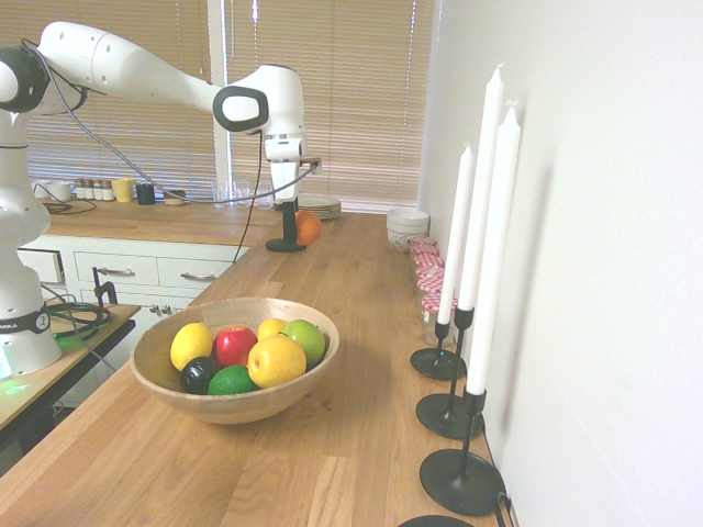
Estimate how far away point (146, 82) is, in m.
0.820
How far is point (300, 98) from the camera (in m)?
0.835
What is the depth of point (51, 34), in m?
0.764
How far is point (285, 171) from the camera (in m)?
0.805
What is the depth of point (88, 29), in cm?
77.6
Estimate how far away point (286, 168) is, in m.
0.805
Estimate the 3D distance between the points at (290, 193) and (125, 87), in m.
0.366
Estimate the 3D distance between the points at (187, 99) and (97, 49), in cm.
18.1
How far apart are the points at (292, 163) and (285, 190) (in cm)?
5.4
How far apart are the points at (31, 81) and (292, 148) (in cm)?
46.6
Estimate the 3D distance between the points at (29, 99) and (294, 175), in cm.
48.7
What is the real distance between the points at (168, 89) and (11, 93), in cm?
26.1
